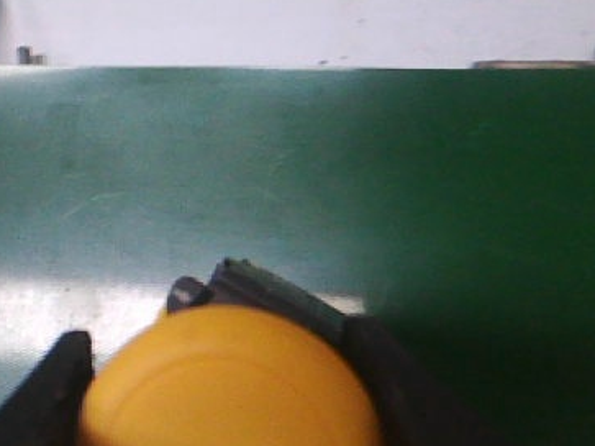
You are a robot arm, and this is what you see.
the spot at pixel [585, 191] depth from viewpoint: 24 cm.
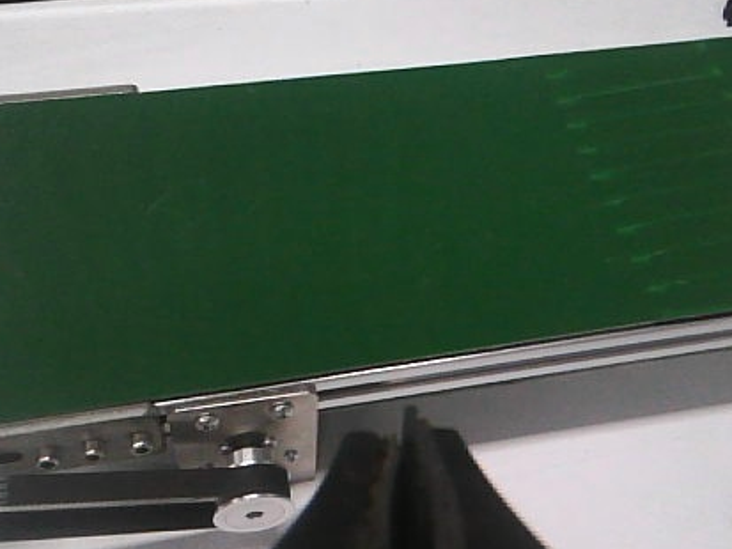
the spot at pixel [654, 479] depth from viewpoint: 34 cm.
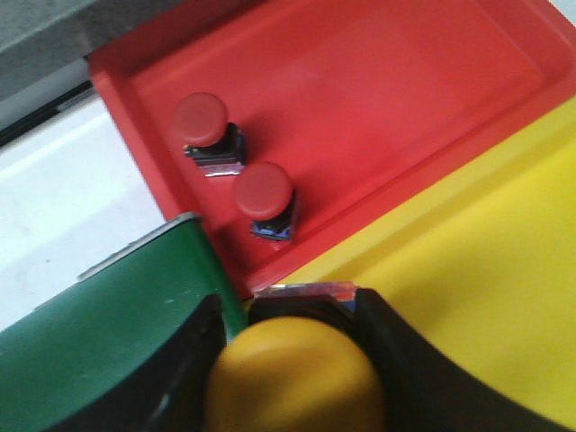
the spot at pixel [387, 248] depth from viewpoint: 31 cm.
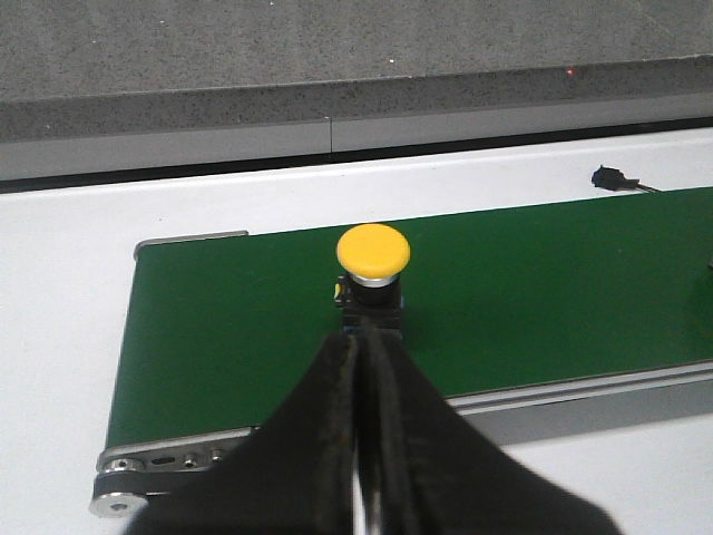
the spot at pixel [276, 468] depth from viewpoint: 7 cm.
